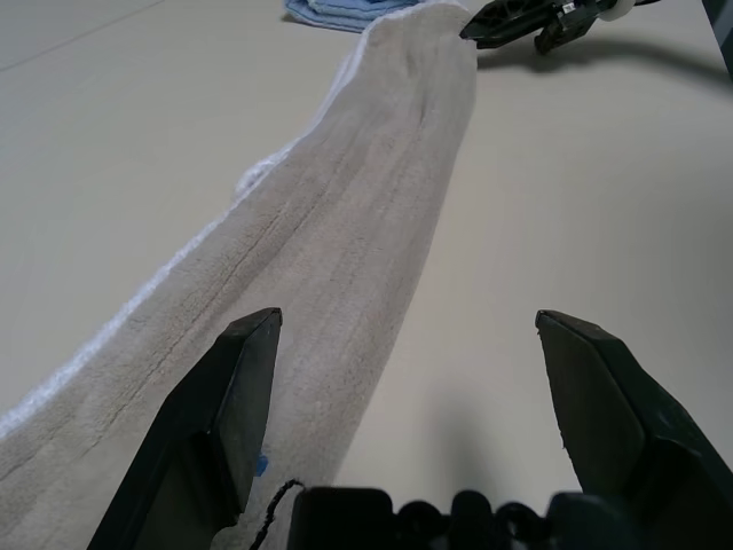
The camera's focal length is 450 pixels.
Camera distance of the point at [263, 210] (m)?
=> 0.245
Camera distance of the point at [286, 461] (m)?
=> 0.161
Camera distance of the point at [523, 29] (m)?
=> 0.372
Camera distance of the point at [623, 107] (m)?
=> 0.364
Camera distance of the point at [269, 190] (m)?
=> 0.255
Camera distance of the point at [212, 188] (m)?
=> 0.279
